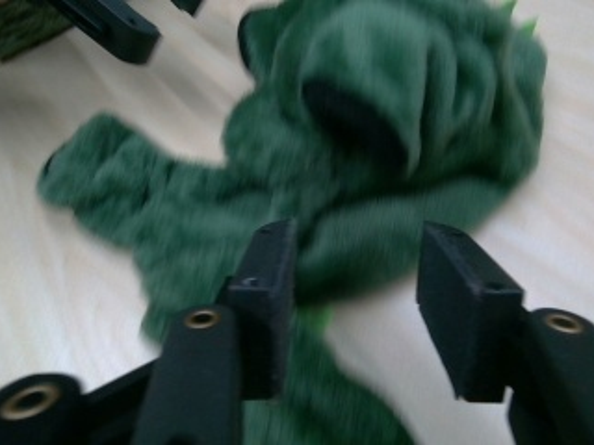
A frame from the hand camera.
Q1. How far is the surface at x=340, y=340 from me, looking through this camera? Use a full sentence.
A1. In camera coordinates, the surface at x=340, y=340 has a depth of 6.5 inches.

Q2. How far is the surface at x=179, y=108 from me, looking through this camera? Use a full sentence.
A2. In camera coordinates, the surface at x=179, y=108 has a depth of 9.9 inches.

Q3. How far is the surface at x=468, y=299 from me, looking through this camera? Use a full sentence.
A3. In camera coordinates, the surface at x=468, y=299 has a depth of 2.8 inches.

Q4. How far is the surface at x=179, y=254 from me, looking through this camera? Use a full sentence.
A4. In camera coordinates, the surface at x=179, y=254 has a depth of 7.2 inches.

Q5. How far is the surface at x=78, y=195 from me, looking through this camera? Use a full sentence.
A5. In camera coordinates, the surface at x=78, y=195 has a depth of 8.1 inches.

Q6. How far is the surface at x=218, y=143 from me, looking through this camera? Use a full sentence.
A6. In camera coordinates, the surface at x=218, y=143 has a depth of 9.1 inches.

